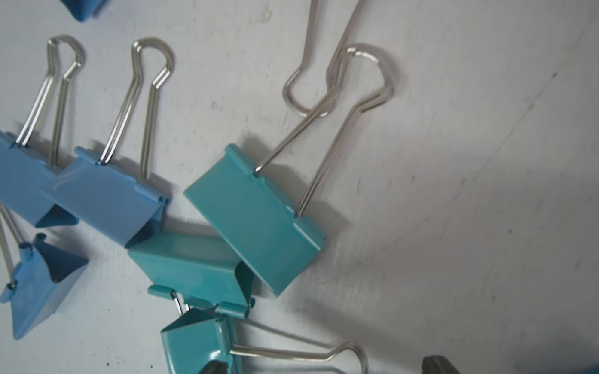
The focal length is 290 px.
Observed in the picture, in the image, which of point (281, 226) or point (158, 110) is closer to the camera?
point (281, 226)

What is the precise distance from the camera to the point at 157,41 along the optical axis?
11.7cm

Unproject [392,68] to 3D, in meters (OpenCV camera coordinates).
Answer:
(0.030, -0.035, 0.095)

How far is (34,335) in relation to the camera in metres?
0.160

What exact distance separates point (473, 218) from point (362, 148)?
4.1 cm

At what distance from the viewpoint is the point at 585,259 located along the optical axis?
8.7 centimetres

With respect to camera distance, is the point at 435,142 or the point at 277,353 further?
the point at 277,353

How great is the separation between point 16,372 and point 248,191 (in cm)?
19.7

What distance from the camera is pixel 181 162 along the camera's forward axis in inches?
4.75

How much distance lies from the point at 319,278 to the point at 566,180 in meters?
0.083

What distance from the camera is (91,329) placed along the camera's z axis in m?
0.147

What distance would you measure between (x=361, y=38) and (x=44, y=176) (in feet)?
0.481

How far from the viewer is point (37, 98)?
13.6 cm

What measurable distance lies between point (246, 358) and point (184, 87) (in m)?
0.109

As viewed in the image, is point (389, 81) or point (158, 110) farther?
point (158, 110)

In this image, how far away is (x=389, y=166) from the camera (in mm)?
98

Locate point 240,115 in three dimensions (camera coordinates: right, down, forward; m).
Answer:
(-0.022, -0.025, 0.111)

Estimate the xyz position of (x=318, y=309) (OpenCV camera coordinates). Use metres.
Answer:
(0.008, 0.045, 0.111)

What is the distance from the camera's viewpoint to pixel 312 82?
4.02 inches

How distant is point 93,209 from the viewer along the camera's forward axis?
12.0cm

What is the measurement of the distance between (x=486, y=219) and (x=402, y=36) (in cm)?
6.0
